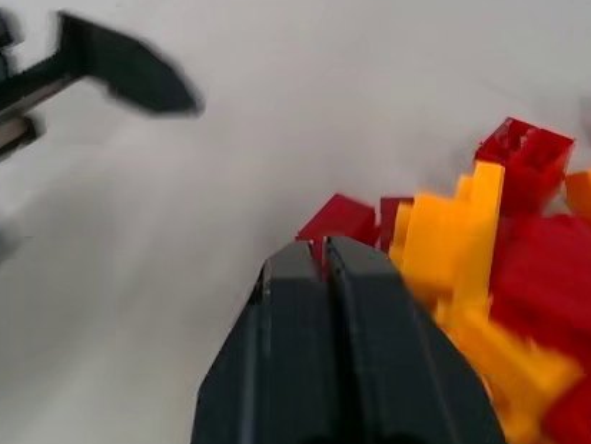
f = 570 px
Compute the depth of pixel (x=126, y=235) in camera coordinates.
a) 173.7 cm
b) 24.4 cm
c) 90.3 cm
d) 47.0 cm
=> b) 24.4 cm
How far back from the lens is the bricks at pixel (x=585, y=285)?
a) 15.5 cm
b) 7.4 cm
=> a) 15.5 cm
Pixel (x=517, y=315) or pixel (x=113, y=63): which one is nearer the camera?
a) pixel (x=113, y=63)
b) pixel (x=517, y=315)
=> b) pixel (x=517, y=315)
